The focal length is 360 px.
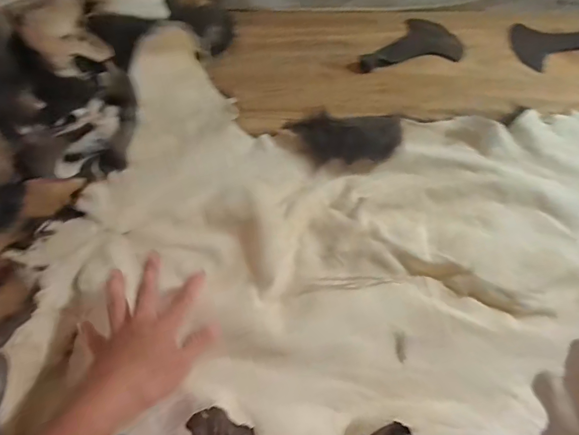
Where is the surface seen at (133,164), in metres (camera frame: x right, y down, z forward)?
(-0.207, -0.069, 0.486)

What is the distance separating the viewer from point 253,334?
0.360 metres

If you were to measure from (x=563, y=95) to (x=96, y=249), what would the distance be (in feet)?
2.120

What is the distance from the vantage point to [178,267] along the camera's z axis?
1.311ft

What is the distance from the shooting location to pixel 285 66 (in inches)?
22.78

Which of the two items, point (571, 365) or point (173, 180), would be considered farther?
point (173, 180)

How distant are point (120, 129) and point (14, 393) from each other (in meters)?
0.334

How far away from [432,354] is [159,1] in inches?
22.83

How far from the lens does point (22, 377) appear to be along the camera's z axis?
33.1 cm

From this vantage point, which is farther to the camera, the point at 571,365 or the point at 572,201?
the point at 572,201

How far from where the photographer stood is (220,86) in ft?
1.843

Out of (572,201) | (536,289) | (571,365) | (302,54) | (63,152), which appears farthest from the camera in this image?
(302,54)

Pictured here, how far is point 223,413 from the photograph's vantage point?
30.6 centimetres

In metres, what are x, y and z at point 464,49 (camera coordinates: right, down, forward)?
(0.274, -0.263, 0.562)

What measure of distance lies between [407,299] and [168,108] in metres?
0.423

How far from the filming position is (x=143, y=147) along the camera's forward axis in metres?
0.499

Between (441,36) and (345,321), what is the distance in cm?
49.0

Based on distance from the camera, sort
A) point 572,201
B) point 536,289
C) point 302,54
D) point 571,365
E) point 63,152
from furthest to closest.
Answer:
1. point 302,54
2. point 63,152
3. point 572,201
4. point 536,289
5. point 571,365

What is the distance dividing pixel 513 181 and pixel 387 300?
0.695 ft

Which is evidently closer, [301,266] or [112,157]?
[301,266]

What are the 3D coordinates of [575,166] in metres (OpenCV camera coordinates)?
(0.339, -0.060, 0.421)

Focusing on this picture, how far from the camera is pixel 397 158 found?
0.451 meters

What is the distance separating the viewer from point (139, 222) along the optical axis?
0.433m
